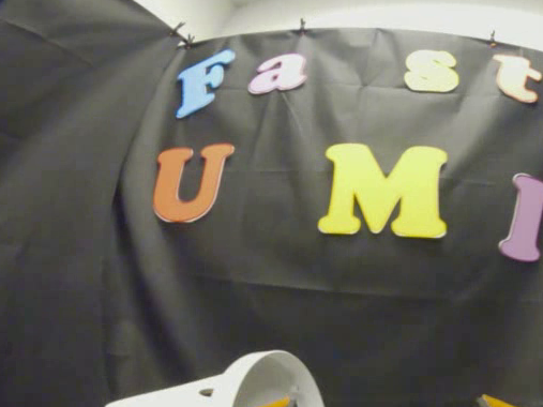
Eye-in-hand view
Q: For this image, is the point at (542, 211) less than 40cm away from the camera? Return a boolean.
A: false
Q: From where this photo was taken, how far away is the point at (527, 101)?
A: 100.4cm
Q: Depth of the point at (286, 75) from the viewer?
A: 139.6cm
Q: depth of the point at (394, 405)
A: 88.4cm
Q: What's the as-the-crow-flies distance from the point at (335, 338) to the point at (394, 405)?
A: 33.2cm
Q: What is the distance between the camera and the point at (390, 217)?
A: 103.0cm
Q: Estimate depth: the point at (341, 303).
A: 101.7cm
Q: Give the depth of the point at (335, 338) relative to the camera.
A: 100.3cm
